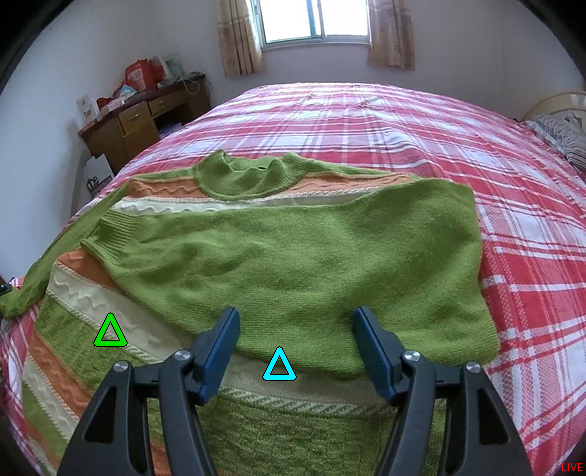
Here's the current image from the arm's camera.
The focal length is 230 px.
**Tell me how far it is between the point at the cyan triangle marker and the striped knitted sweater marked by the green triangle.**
about 13.4 cm

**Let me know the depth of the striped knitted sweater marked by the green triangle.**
about 12.1 cm

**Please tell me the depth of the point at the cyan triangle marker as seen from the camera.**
about 10.5 cm

